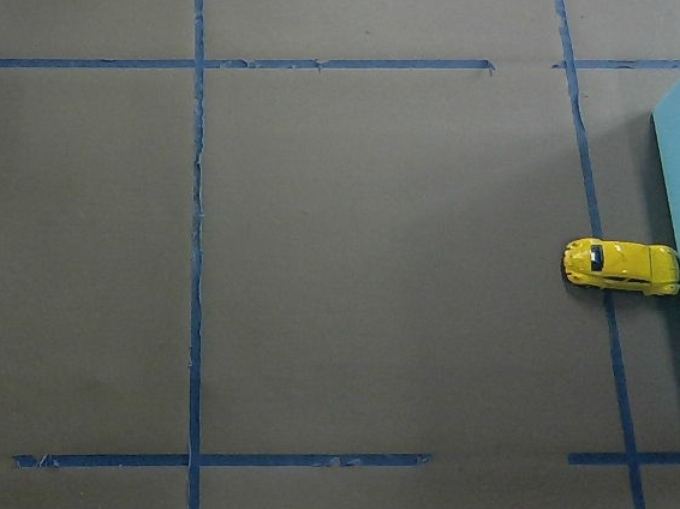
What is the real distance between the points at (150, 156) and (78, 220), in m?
0.097
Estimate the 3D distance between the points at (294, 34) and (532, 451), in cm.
47.3
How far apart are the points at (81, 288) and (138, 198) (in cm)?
10.6
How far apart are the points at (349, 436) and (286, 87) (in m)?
0.356
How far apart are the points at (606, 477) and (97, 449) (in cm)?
45.8
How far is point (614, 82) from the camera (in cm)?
89.4
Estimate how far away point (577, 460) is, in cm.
75.9
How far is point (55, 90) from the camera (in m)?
0.890
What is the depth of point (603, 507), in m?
0.744
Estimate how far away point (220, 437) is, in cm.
76.2
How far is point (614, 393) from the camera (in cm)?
78.3
